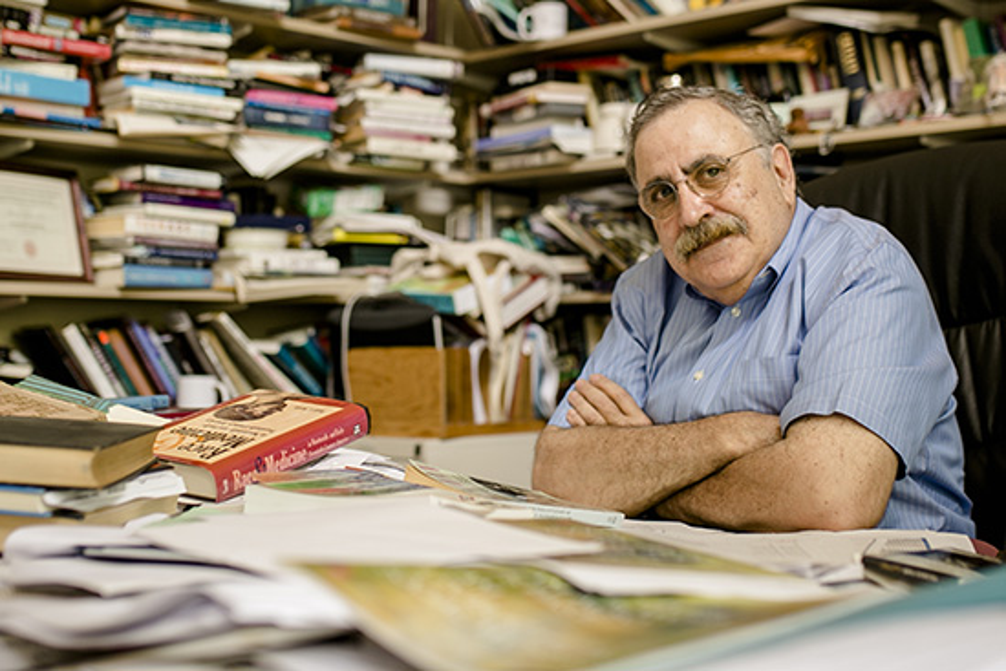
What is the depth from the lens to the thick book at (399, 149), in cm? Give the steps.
Edge pixels: (354, 147), (457, 155)
Physical size across the line of sight: about 31.4 cm
Size in pixels = sqrt((457 - 354)^2 + (155 - 147)^2) = 103 px
Focal length: about 910 px
Depth = focal length * physical size / size in pixels = 910 * 31.4 / 103 = 277.4 cm
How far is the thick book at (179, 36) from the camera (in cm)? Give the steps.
Edge pixels: (113, 29), (232, 42)
Physical size across the line of sight: about 30.4 cm
Size in pixels = sqrt((232 - 113)^2 + (42 - 29)^2) = 120 px
Depth = focal length * physical size / size in pixels = 910 * 30.4 / 120 = 230.5 cm
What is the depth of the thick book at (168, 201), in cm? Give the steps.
Edge pixels: (101, 197), (234, 203)
Physical size across the line of sight: about 35.0 cm
Size in pixels = sqrt((234 - 101)^2 + (203 - 197)^2) = 133 px
Depth = focal length * physical size / size in pixels = 910 * 35.0 / 133 = 239.5 cm
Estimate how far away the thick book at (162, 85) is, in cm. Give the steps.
Edge pixels: (100, 88), (225, 91)
Physical size across the line of sight: about 31.5 cm
Size in pixels = sqrt((225 - 100)^2 + (91 - 88)^2) = 125 px
Depth = focal length * physical size / size in pixels = 910 * 31.5 / 125 = 229.3 cm
